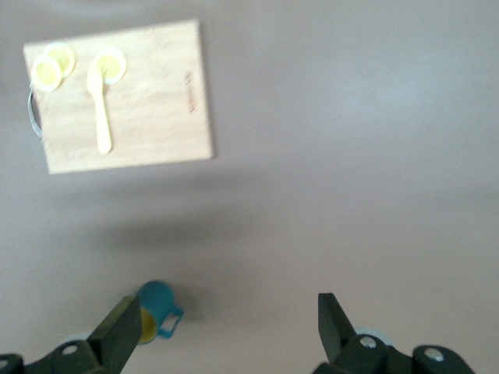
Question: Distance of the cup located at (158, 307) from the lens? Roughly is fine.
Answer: 55 centimeters

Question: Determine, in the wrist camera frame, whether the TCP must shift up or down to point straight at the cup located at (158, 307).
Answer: down

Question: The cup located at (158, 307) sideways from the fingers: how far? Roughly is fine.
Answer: 16 centimeters to the left

